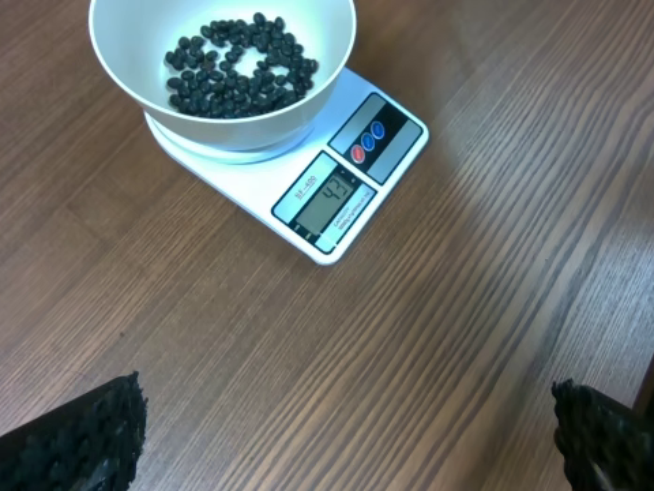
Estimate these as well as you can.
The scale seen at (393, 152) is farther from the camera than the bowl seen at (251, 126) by 0.091 m.
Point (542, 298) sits 0.347 m from the camera.
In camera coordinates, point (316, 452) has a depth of 0.303 m.
